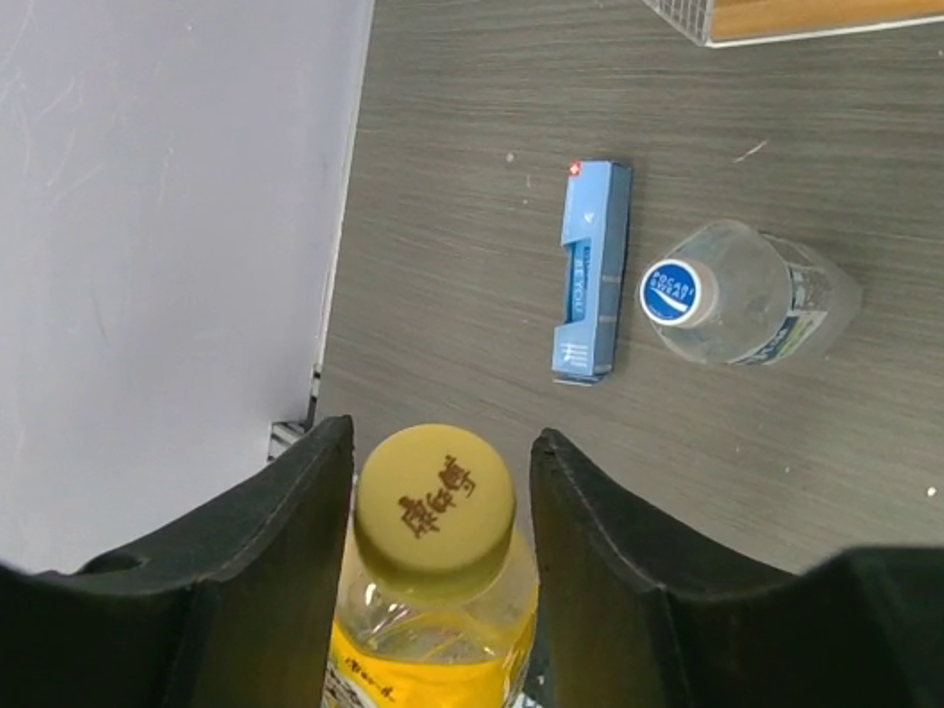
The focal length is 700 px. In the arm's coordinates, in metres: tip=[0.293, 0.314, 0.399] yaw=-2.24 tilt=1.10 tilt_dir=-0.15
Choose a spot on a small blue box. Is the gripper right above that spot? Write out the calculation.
Small blue box: pixel (594, 238)
Spot straight below the gripper: (883, 389)
Gap right in the picture: about -0.180 m
Gap up in the picture: about 0.107 m
Picture right, in the arm's axes = (cos(yaw), sin(yaw)) = (cos(-2.24), sin(-2.24)) = (-0.620, -0.784)
Picture up, in the arm's axes = (-sin(yaw), cos(yaw)) = (0.784, -0.620)
Move = gap right * picture right + gap up * picture up = -0.180 * (-0.620, -0.784) + 0.107 * (0.784, -0.620) = (0.195, 0.075) m
Goal = tip + move = (0.293, 0.314) + (0.195, 0.075) = (0.488, 0.389) m
Distance to move = sqrt(0.195^2 + 0.075^2) = 0.209 m
Lined up (within 0.02 m)? 0.209 >= 0.02, so no
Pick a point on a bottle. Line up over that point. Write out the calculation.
Bottle: pixel (741, 294)
Spot straight below the gripper: (883, 389)
Gap right in the picture: about -0.019 m
Gap up in the picture: about 0.047 m
Picture right, in the arm's axes = (cos(yaw), sin(yaw)) = (cos(-2.24), sin(-2.24)) = (-0.620, -0.784)
Picture up, in the arm's axes = (-sin(yaw), cos(yaw)) = (0.784, -0.620)
Move = gap right * picture right + gap up * picture up = -0.019 * (-0.620, -0.784) + 0.047 * (0.784, -0.620) = (0.049, -0.014) m
Goal = tip + move = (0.293, 0.314) + (0.049, -0.014) = (0.342, 0.300) m
Distance to move = sqrt(0.049^2 + (-0.014)^2) = 0.051 m
Lined up before the move (within 0.02 m)? 0.051 >= 0.02, so no
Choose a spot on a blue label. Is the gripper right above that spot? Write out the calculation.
Blue label: pixel (669, 292)
Spot straight below the gripper: (883, 389)
Gap right in the picture: about -0.039 m
Gap up in the picture: about 0.047 m
Picture right, in the arm's axes = (cos(yaw), sin(yaw)) = (cos(-2.24), sin(-2.24)) = (-0.620, -0.784)
Picture up, in the arm's axes = (-sin(yaw), cos(yaw)) = (0.784, -0.620)
Move = gap right * picture right + gap up * picture up = -0.039 * (-0.620, -0.784) + 0.047 * (0.784, -0.620) = (0.061, 0.001) m
Goal = tip + move = (0.293, 0.314) + (0.061, 0.001) = (0.354, 0.315) m
Distance to move = sqrt(0.061^2 + 0.001^2) = 0.061 m
Lined up (within 0.02 m)? 0.061 >= 0.02, so no
